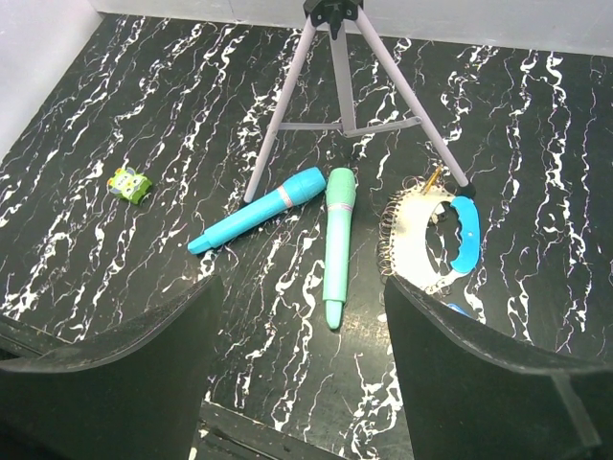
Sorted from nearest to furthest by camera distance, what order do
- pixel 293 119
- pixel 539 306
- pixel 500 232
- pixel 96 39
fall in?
pixel 539 306
pixel 500 232
pixel 293 119
pixel 96 39

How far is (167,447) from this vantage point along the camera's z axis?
0.091 metres

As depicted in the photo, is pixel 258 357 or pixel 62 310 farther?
pixel 62 310

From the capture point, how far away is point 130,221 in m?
0.644

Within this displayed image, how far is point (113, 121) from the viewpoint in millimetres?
753

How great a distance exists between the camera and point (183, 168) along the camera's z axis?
0.672 meters

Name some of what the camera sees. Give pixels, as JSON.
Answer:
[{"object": "keyring", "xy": [128, 185]}]

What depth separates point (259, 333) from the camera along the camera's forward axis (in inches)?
20.80

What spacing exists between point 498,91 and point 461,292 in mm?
358

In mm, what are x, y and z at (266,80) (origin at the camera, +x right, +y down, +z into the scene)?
(-78, -295, 724)

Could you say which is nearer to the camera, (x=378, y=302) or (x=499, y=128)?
(x=378, y=302)

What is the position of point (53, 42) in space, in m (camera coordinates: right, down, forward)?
(-0.583, -0.439, 0.853)

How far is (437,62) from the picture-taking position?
2.202ft

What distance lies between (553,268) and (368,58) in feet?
1.569

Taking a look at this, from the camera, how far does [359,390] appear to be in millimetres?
477

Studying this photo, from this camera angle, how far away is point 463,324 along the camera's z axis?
0.304 ft

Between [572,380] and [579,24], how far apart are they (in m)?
0.769

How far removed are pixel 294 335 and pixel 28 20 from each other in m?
0.877
